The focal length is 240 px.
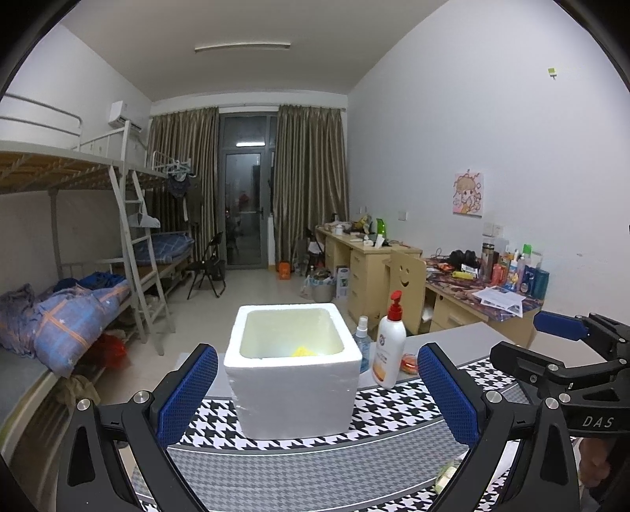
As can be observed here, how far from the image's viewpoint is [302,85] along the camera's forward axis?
301.7 cm

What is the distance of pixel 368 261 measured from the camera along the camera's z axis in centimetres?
190.0

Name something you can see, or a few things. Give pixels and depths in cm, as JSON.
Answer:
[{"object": "houndstooth cloth", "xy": [315, 469], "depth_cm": 26.2}]

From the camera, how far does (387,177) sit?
252.1cm

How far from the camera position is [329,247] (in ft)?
9.834

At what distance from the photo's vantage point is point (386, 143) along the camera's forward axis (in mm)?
2448

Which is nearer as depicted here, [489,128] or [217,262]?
[489,128]

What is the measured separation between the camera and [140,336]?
5.341 ft

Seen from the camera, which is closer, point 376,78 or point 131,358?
point 131,358

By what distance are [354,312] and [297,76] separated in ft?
11.214

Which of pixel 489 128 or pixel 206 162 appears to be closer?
pixel 489 128

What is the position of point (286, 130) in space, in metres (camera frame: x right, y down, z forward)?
(-0.475, -2.262, 3.326)

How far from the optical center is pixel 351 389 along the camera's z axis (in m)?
0.297

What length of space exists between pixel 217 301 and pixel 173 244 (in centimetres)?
112.9

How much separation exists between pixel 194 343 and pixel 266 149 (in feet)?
10.259

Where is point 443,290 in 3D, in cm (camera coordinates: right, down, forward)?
(57.8, 7.6, 100.0)

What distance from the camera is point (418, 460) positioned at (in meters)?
0.262

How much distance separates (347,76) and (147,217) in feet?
10.848
